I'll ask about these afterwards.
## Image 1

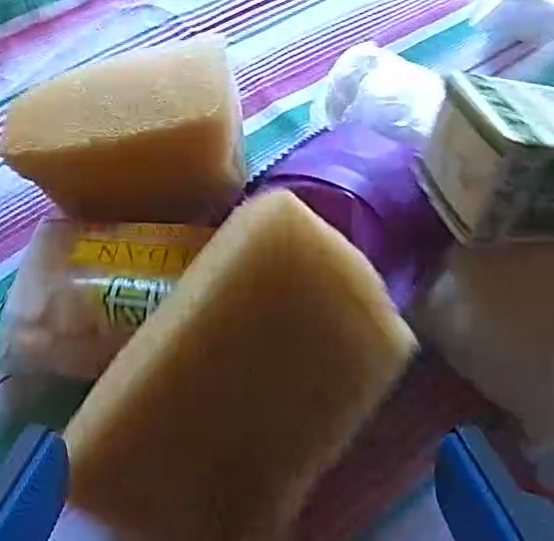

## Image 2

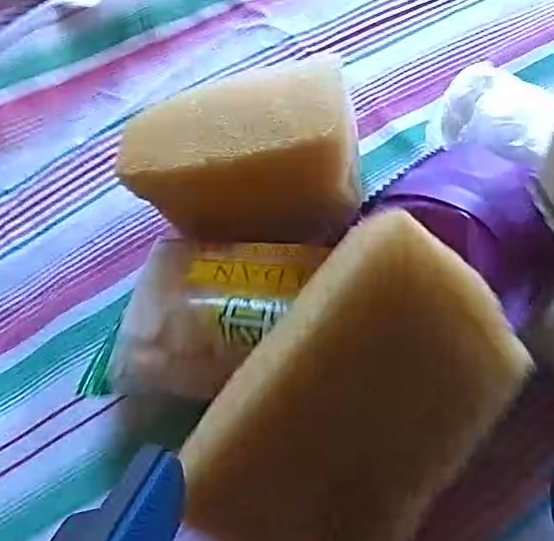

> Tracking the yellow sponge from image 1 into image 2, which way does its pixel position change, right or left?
right
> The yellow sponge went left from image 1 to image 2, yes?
no
